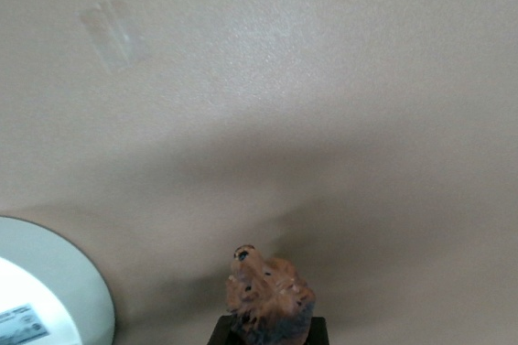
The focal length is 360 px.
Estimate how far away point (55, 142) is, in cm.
17.3
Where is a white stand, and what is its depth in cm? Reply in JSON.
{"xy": [39, 314], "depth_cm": 16.8}
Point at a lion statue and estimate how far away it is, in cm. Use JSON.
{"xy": [268, 323], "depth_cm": 14.7}
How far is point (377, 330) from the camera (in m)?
0.218
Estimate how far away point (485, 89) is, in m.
0.185
